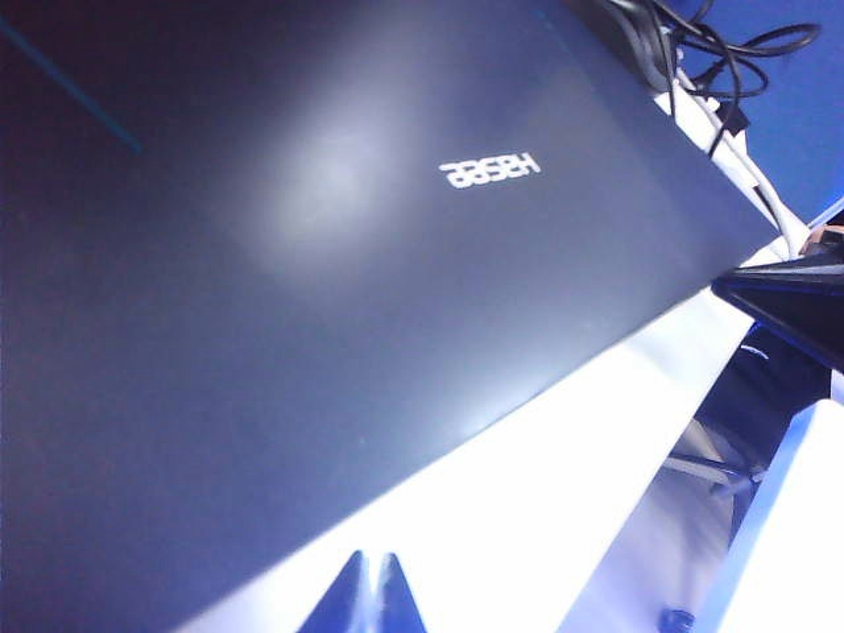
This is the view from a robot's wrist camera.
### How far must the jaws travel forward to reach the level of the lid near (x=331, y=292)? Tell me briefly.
Roughly 5.9 cm ahead of the tips.

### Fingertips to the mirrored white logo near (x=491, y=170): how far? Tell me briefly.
Distance is 14.5 cm.

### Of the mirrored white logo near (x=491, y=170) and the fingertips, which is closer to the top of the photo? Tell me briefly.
The mirrored white logo near (x=491, y=170) is nearer the top of the photo than the fingertips.

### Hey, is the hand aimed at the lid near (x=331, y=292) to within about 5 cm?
yep

